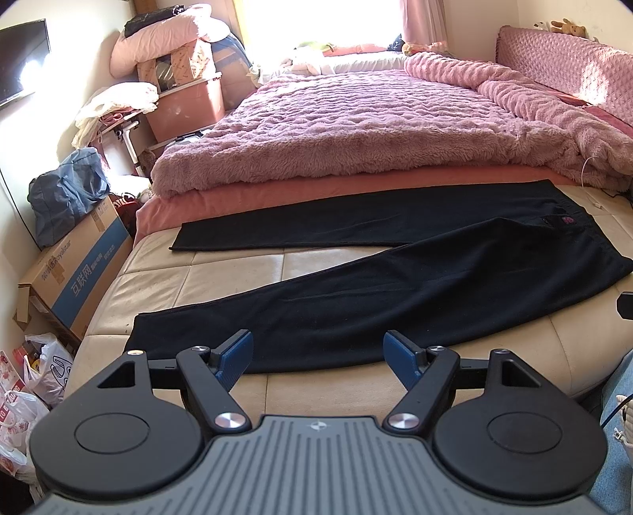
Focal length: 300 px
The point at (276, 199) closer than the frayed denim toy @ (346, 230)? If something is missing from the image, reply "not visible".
not visible
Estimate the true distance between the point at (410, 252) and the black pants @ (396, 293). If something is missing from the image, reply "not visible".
0.089 m
